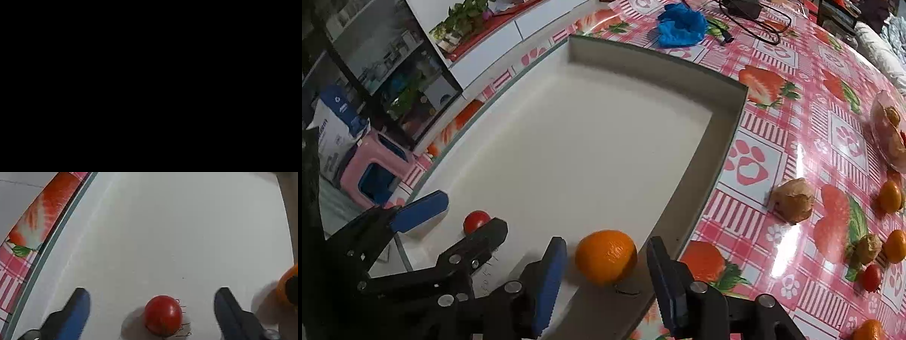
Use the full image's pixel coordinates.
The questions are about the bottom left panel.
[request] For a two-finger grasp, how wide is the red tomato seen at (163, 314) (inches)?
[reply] 0.9 in
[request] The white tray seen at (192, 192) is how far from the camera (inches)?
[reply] 8.0 in
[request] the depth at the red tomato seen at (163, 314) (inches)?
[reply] 4.5 in
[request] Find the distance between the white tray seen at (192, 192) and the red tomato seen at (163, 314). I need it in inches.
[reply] 5.0 in
